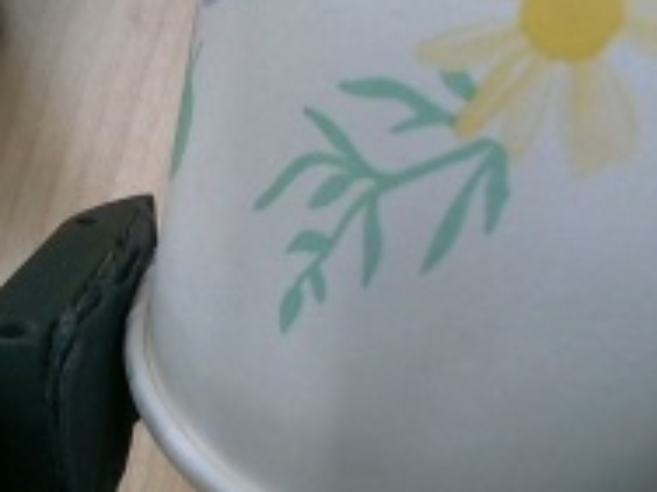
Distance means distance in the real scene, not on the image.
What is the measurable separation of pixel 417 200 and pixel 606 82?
0.014 meters

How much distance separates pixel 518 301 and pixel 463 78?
1.5 centimetres

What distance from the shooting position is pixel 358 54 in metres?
0.047

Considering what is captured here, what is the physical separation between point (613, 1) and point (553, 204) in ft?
0.041

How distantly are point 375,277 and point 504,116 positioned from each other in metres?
0.013

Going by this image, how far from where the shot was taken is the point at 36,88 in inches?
7.16

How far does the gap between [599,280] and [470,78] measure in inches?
0.62

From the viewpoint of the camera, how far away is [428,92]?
46 mm

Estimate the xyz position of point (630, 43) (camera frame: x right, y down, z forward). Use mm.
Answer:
(18, -12, 45)

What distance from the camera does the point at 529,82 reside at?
0.149 ft

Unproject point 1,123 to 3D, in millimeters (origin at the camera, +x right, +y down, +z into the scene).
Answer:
(-77, -29, 179)

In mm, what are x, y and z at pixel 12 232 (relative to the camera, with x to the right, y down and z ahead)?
(-72, -3, 173)

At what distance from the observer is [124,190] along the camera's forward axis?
17.8 cm

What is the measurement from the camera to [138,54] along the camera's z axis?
0.187 meters

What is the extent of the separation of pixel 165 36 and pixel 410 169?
0.155 metres

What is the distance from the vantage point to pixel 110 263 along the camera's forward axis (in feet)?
0.261

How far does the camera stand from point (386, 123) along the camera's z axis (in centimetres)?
4.7

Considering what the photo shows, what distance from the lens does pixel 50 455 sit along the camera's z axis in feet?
0.219
